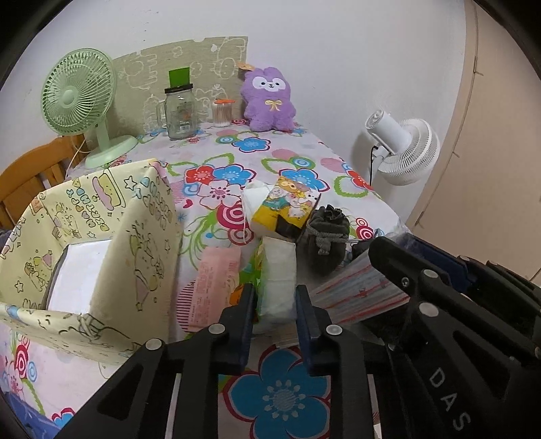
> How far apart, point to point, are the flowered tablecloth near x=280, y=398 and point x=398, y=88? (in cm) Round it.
100 cm.
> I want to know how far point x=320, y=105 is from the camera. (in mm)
601 mm.
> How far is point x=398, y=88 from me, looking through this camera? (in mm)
574 mm.
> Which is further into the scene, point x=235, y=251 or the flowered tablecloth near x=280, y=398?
Point x=235, y=251.
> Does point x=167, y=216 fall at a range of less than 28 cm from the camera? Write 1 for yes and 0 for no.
1
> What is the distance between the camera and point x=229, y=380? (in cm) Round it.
13 cm.
